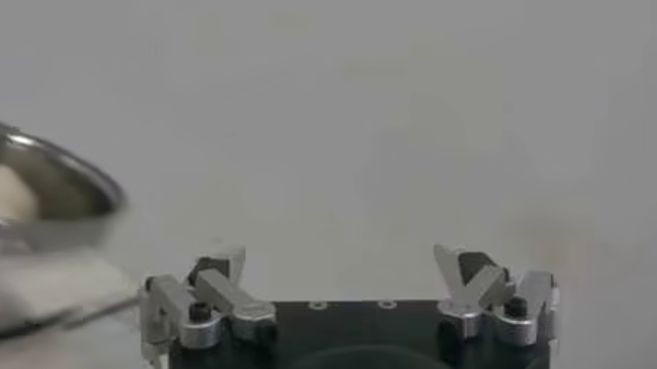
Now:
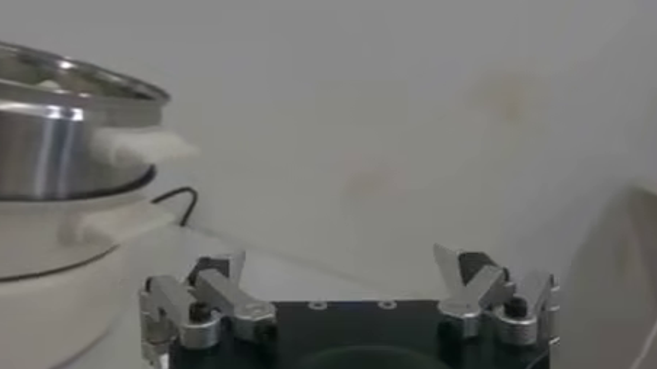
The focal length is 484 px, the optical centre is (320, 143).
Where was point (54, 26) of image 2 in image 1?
[52, 96]
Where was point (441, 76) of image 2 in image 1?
[464, 204]
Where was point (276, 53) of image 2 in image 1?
[280, 154]
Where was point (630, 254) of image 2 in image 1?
out of view
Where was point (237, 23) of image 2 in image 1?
[242, 117]
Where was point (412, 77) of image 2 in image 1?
[430, 201]
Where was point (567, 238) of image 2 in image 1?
out of view
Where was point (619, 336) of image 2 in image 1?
out of view
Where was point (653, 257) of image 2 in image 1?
out of view
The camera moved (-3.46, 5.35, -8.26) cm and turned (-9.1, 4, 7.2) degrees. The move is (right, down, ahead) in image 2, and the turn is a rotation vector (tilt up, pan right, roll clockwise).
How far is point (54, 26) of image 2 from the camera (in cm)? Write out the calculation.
Match in image 1: (52, 96)
Lens distortion: small
Corrected for the turn = (52, 96) rotated by (9.1, -4, -7.2) degrees = (-10, 52)
Parallax in x = -10 − 54 = -64 px
Pixels from centre = -10 − 320 = -330 px
Depth = (focal length × move right − pixels from centre × move ahead) / parallax = (484 × (-3.46) − (-330) × (-8.26)) / (-64) = (-1674.64 − 2725.8) / (-64) = -4400.44 / (-64) = 68.8 cm
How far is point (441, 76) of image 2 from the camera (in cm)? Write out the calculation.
Match in image 1: (464, 204)
Lens distortion: small
Corrected for the turn = (464, 204) rotated by (9.1, -4, -7.2) degrees = (429, 111)
Parallax in y = 111 − 76 = 35 px
Pixels from centre = 111 − 143 = -32 px
Depth = (focal length × move down − pixels from centre × move ahead) / parallax = (484 × 5.35 − (-32) × (-8.26)) / 35 = (2589.4 − 264.32) / 35 = 2325.08 / 35 = 66.4 cm
